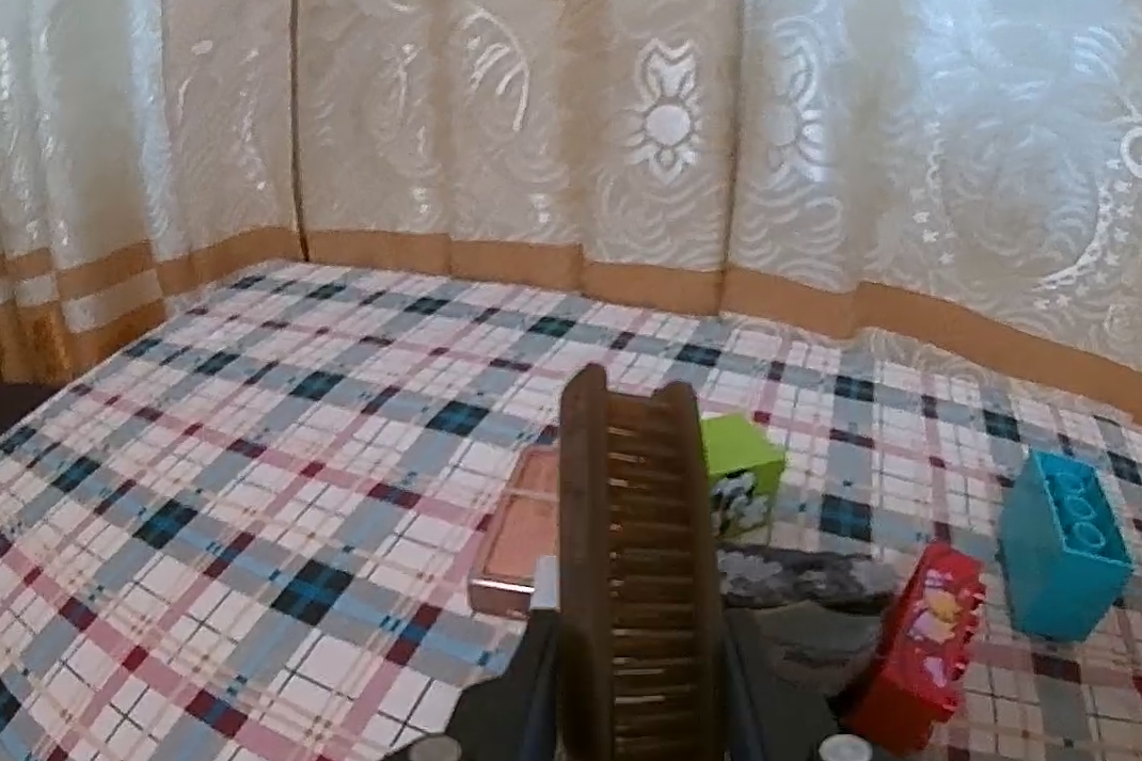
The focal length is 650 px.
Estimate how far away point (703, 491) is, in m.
0.117
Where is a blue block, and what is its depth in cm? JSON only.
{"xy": [1064, 552], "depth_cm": 17.5}
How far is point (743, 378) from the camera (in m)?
0.325
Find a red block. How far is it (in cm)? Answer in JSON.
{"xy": [910, 692], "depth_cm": 14.4}
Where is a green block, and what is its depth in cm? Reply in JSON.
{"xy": [744, 464], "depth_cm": 21.6}
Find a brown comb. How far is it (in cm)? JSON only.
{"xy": [637, 556], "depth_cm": 10.8}
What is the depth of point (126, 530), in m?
0.199
